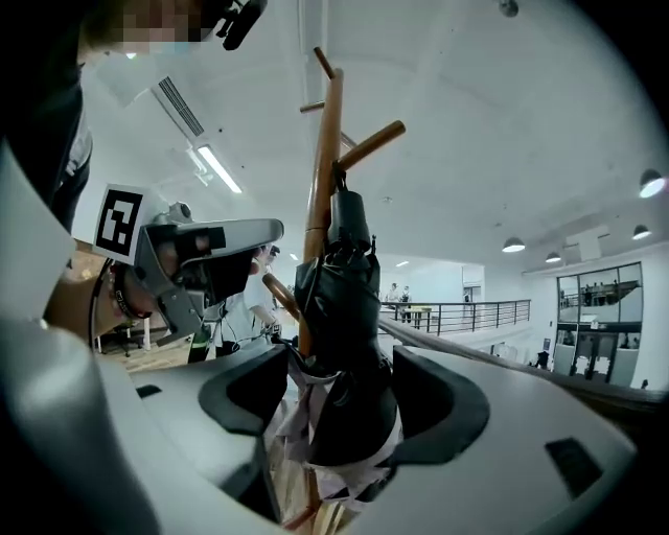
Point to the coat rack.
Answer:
(325, 124)

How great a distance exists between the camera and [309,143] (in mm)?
2195

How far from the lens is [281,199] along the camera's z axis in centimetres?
376.2

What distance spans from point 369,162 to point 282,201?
2.360m

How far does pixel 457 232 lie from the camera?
156.24 inches

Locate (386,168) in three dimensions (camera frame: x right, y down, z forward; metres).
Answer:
(0.976, -1.939, 2.716)

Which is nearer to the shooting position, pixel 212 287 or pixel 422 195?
pixel 212 287

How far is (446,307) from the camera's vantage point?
13.514 feet

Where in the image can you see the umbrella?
(341, 293)

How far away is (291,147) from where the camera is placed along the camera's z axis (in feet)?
7.603

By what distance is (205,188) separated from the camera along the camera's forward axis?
302.7 centimetres

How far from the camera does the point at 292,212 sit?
4283mm

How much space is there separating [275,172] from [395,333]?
3535 millimetres

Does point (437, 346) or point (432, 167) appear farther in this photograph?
point (432, 167)

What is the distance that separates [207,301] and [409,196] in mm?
4102

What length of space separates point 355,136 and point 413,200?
2.074 meters

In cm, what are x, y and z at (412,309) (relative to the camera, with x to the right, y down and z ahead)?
(222.3, 121.9, 428.0)

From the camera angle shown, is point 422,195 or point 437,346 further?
point 422,195

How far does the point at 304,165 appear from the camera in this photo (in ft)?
8.997
